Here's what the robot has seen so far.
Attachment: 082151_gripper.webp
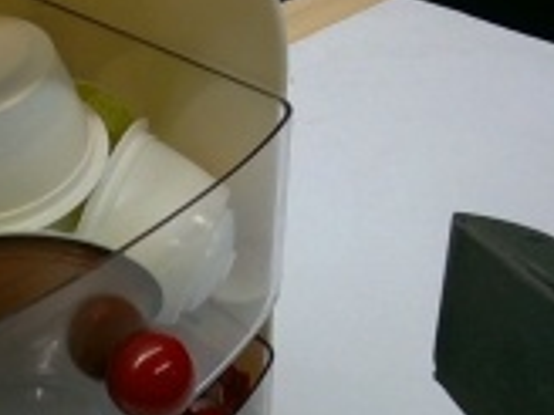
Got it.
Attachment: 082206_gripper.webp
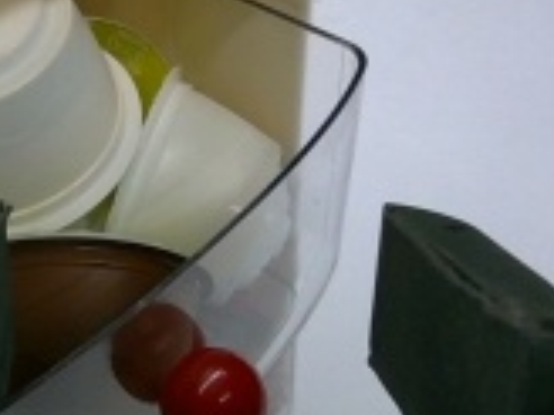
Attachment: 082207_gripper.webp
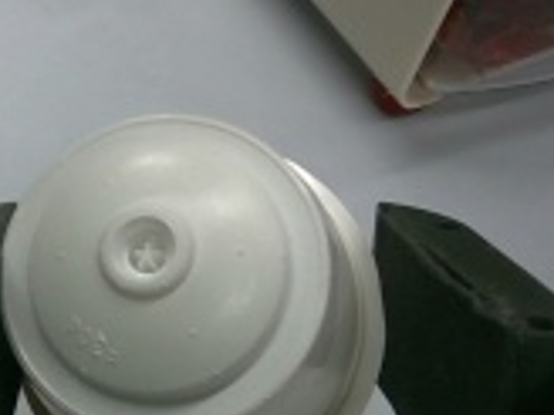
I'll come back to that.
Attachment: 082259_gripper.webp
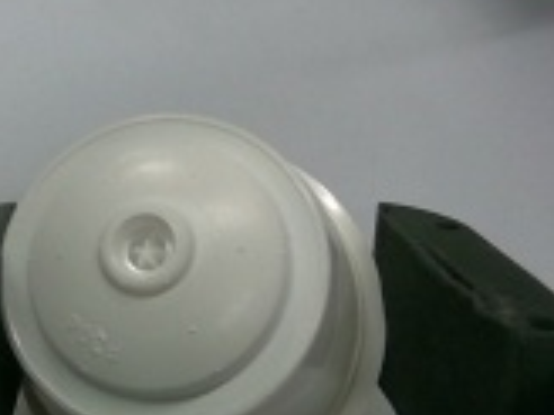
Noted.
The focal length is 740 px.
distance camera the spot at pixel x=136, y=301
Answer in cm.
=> The depth is 7.6 cm.
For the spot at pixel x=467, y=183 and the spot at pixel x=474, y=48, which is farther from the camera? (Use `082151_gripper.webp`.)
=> The spot at pixel x=474, y=48 sits farther back.
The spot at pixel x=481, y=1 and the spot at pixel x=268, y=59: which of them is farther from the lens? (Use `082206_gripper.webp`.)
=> The spot at pixel x=481, y=1 is further away.
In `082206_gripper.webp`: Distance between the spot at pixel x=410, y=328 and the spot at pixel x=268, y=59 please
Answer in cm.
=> Around 7.7 cm, point to point.
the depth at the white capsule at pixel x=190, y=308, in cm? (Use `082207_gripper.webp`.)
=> Roughly 7.7 cm.
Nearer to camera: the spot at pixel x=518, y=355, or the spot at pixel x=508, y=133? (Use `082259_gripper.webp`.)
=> the spot at pixel x=518, y=355
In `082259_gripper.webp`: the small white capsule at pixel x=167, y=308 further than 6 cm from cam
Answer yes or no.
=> yes
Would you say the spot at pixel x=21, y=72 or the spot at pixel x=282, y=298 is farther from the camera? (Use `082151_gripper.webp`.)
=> The spot at pixel x=282, y=298 lies farther out.
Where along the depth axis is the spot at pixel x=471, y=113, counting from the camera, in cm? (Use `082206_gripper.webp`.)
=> Maybe 38.0 cm.
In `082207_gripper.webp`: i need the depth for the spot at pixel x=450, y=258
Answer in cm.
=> The depth is 9.0 cm.
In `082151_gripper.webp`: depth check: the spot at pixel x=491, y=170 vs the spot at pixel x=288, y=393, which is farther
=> The spot at pixel x=491, y=170 is the more distant one.
